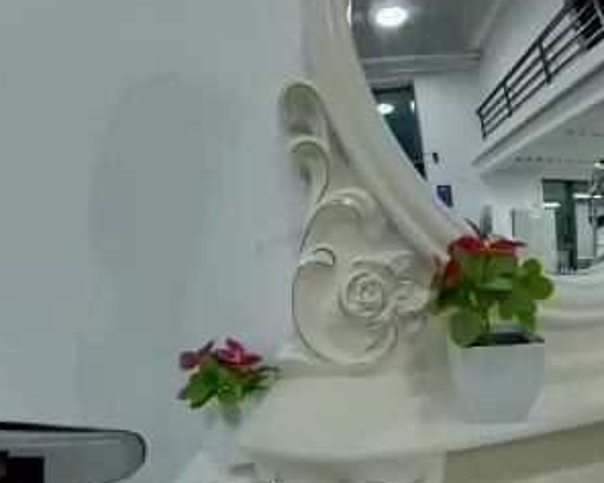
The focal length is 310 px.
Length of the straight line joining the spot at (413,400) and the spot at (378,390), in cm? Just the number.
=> 4.1
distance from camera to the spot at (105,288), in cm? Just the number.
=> 40.6
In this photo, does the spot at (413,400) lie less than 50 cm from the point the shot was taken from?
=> yes
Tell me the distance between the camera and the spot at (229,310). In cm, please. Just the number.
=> 37.6
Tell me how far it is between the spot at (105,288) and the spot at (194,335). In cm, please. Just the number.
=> 15.8
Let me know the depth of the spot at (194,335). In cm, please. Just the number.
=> 38.0
